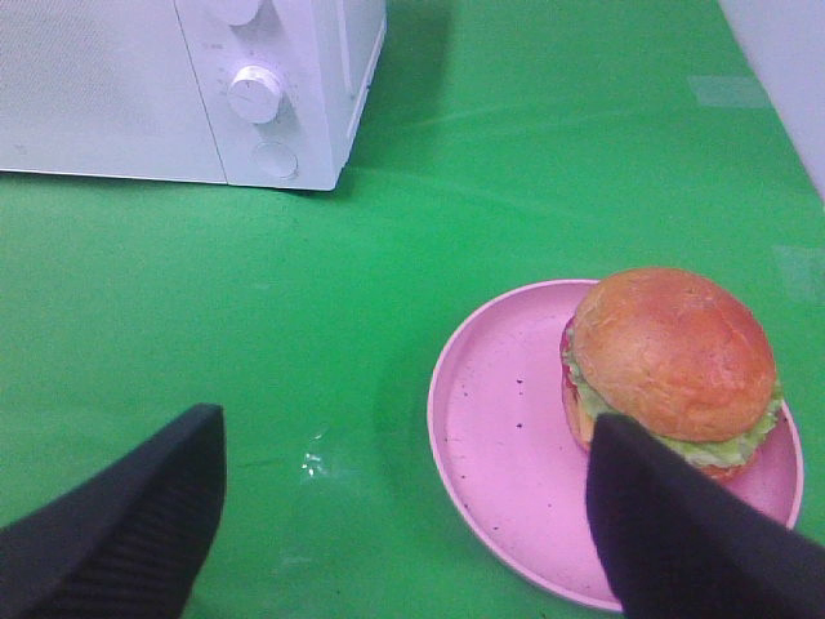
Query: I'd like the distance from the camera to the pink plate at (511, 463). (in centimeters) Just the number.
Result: 37.5
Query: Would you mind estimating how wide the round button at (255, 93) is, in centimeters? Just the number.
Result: 3.5
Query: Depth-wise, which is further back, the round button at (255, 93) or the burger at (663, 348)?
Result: round button
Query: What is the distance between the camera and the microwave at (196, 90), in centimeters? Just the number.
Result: 47.3
